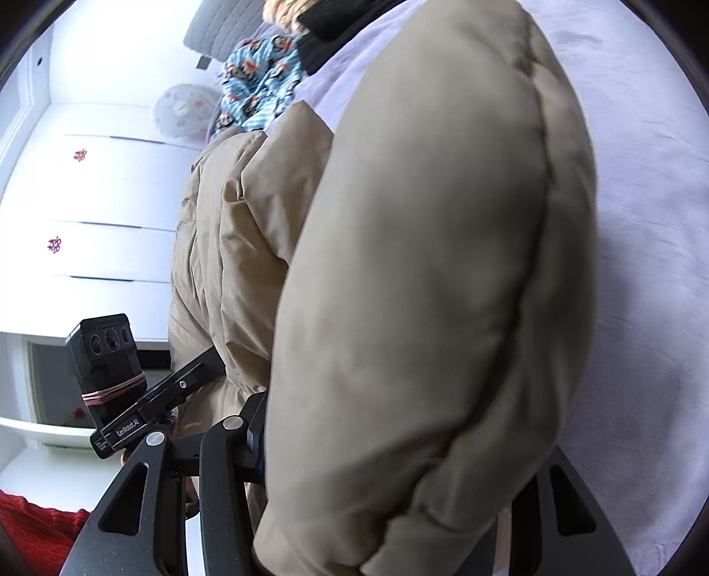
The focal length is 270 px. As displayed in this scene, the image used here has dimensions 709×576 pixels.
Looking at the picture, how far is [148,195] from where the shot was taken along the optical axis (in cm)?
138.9

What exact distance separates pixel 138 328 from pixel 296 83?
67.30 inches

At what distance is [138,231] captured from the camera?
1.368 meters

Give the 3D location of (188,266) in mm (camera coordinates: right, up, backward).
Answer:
(-104, 25, -160)

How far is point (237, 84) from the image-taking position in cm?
51.0

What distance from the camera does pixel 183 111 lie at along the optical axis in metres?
1.274

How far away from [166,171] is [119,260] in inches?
27.72

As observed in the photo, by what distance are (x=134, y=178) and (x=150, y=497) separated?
2086 millimetres

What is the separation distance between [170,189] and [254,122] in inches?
57.70

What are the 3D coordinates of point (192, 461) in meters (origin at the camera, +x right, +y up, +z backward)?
(-0.042, -0.044, -0.058)

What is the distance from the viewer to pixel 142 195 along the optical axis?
53.50 inches

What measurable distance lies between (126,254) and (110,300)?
0.317m

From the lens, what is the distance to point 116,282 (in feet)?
4.222

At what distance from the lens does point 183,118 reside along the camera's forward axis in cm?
131.5

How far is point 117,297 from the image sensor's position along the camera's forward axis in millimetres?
1297

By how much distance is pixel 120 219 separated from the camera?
1269 millimetres

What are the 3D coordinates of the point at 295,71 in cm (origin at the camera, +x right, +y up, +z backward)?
(-11.1, 50.4, -43.0)
